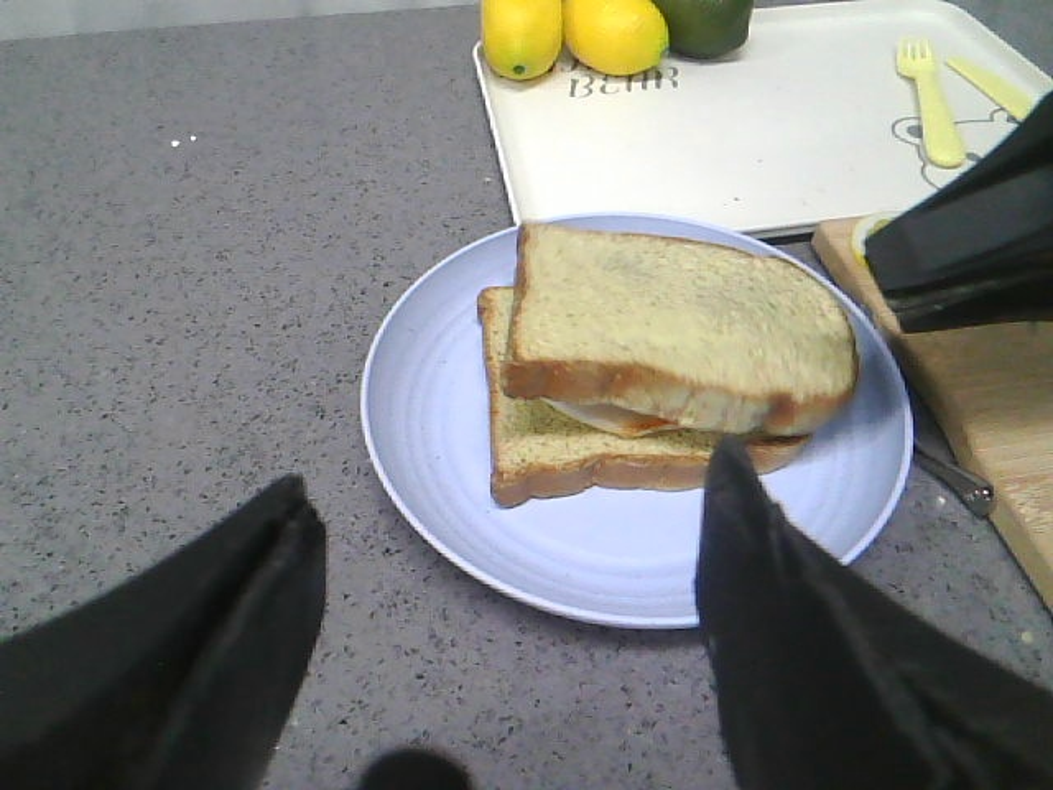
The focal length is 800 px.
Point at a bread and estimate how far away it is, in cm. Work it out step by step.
Position in the image: (700, 336)
Edges: (514, 312), (855, 354)
Size in the image = sqrt((855 - 514)^2 + (354 - 312)^2) = 344 px
Actual size ≈ 13.5 cm
Depth = focal length * actual size / size in the image = 800 * 13.5 / 344 = 31.4 cm
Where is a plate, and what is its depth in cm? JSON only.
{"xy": [598, 555], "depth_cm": 31.2}
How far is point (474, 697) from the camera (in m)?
0.279
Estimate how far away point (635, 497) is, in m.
0.332
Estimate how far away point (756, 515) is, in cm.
10.1
